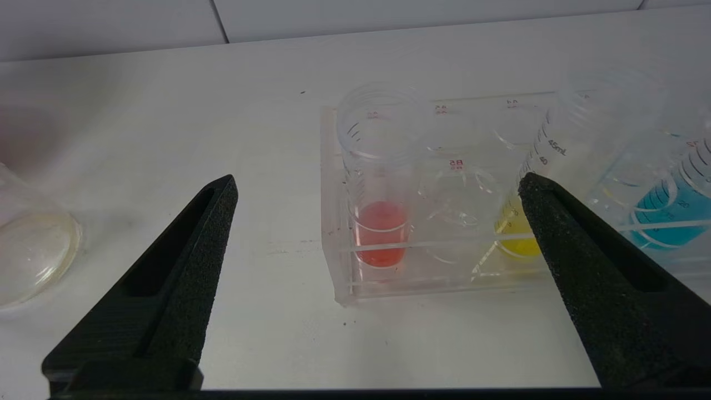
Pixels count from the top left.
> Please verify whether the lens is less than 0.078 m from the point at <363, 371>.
no
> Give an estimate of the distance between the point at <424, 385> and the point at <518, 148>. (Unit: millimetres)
176 mm
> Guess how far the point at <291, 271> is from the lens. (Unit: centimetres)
22.2 cm
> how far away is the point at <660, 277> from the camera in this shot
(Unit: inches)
3.0 in
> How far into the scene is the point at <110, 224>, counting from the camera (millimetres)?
247 mm
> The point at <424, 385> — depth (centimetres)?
18.5 cm
